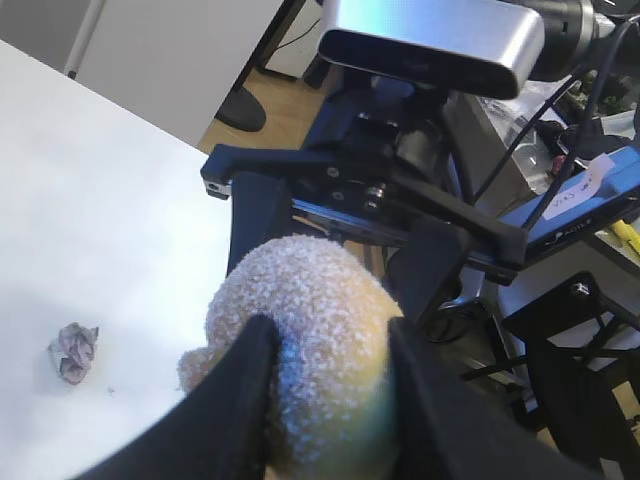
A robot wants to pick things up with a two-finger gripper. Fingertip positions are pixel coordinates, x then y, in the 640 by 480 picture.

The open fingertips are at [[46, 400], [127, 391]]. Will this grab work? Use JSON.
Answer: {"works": false, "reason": "misses"}

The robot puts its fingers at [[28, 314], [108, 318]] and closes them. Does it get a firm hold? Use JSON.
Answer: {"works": false, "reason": "misses"}

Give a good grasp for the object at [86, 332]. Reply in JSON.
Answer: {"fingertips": [[35, 347], [107, 360]]}

